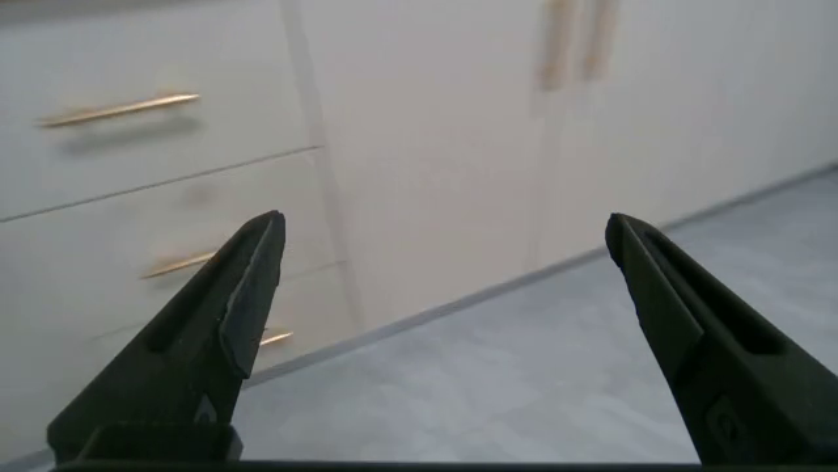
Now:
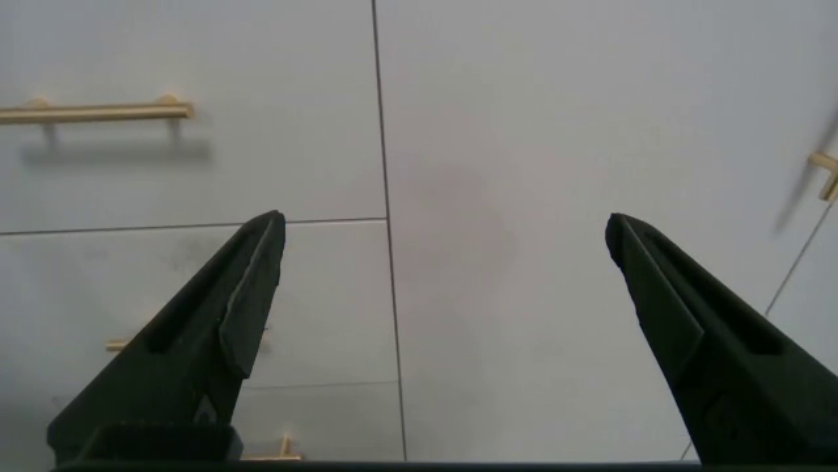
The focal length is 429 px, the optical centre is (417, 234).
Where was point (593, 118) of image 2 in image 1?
[428, 69]
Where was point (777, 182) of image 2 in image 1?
[529, 90]
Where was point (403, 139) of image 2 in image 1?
[326, 97]
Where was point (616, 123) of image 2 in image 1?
[440, 70]
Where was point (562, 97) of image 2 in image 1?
[409, 60]
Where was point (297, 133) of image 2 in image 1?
[262, 103]
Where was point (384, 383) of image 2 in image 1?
[334, 268]
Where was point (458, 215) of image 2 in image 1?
[364, 139]
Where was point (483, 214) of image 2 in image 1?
[378, 135]
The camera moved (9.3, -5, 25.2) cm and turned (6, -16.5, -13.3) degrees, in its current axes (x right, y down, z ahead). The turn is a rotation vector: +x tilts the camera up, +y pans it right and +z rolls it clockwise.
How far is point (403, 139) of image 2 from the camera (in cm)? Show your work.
In image 1: (326, 97)
Lens distortion: small
Corrected for the turn = (326, 97) rotated by (-6, 16.5, 13.3) degrees = (478, 144)
Disparity in x = 478 - 403 = 75 px
Pixels from centre = 478 - 417 = 61 px
Depth = (focal length * move right - pixels from centre * move ahead) / disparity = (429 * 9.3 - 61 * 25.2) / 75 = (3989.7 - 1537.2) / 75 = 2452.5 / 75 = 32.7 cm
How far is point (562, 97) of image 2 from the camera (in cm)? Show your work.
In image 1: (409, 60)
Lens distortion: small
Corrected for the turn = (409, 60) rotated by (-6, 16.5, 13.3) degrees = (569, 120)
Disparity in y = 120 - 97 = 23 px
Pixels from centre = 120 - 234 = -114 px
Depth = (focal length * move down - pixels from centre * move ahead) / disparity = (429 * (-5) - (-114) * 25.2) / 23 = (-2145 - (-2872.8)) / 23 = 727.8 / 23 = 31.6 cm
